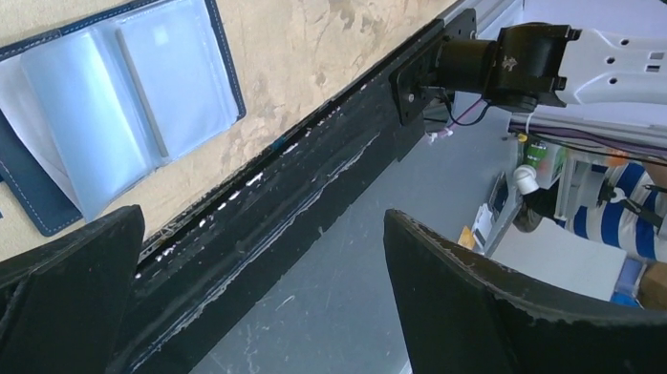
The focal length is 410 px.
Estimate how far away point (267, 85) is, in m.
0.33
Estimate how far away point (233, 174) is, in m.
0.33
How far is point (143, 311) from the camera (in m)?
0.29
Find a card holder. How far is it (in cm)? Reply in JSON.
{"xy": [132, 80], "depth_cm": 24.2}
